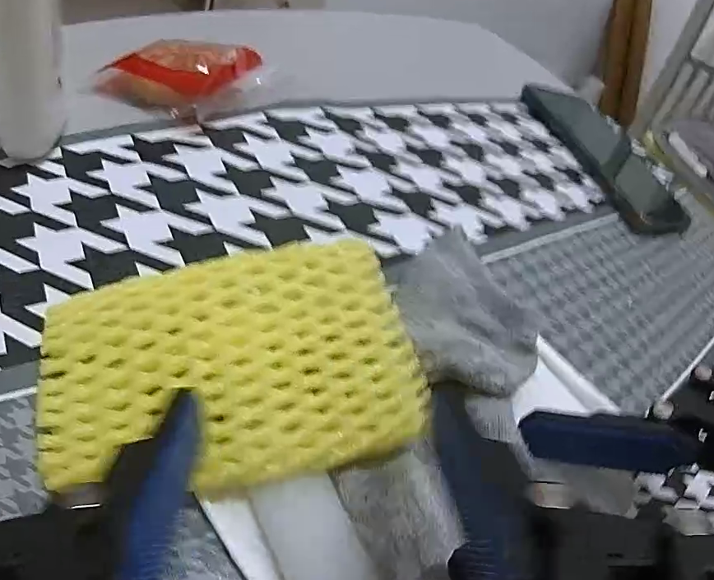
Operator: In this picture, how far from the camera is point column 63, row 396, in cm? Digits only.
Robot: 11.8
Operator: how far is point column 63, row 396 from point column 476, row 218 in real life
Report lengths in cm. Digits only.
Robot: 20.4
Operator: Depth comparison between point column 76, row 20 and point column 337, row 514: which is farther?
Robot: point column 76, row 20
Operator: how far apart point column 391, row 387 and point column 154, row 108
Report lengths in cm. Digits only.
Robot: 19.8
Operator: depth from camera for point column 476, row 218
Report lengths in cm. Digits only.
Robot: 25.1
